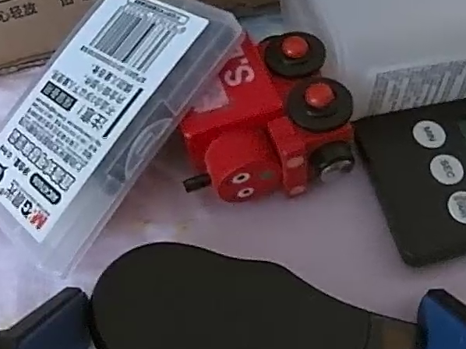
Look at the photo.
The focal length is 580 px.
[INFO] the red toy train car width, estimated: 1.9 inches
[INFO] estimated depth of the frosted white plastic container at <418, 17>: 6.6 inches
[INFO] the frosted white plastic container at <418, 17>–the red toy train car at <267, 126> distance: 2.3 inches
